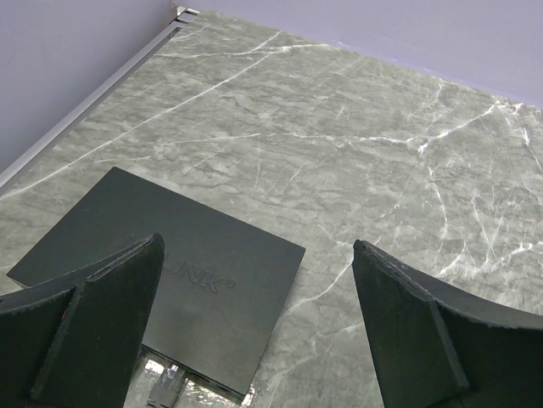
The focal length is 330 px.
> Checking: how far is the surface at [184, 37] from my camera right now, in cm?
41.7 cm.
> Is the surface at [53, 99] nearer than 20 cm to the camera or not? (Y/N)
N.
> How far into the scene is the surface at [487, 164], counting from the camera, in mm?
348 mm.
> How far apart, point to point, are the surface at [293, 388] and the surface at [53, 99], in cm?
34.3 cm.
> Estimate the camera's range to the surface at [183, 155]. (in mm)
301 mm.
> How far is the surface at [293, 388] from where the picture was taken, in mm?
203 mm.
